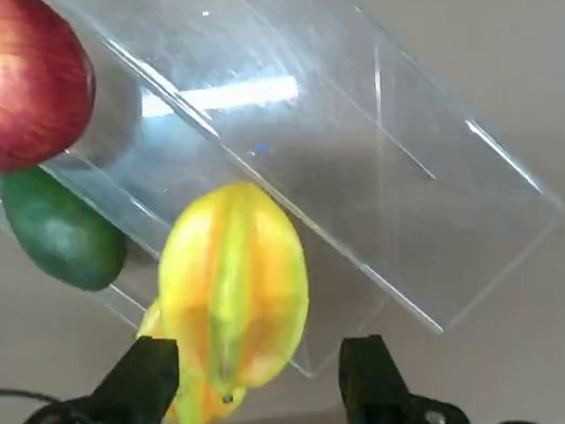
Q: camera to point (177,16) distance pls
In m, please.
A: roughly 0.299 m
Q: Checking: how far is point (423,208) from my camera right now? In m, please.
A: roughly 0.328 m
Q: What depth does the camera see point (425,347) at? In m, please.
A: roughly 0.352 m
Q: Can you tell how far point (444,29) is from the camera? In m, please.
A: roughly 0.301 m
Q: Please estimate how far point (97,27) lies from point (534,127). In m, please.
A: roughly 0.331 m
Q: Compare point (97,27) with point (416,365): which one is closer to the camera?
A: point (97,27)
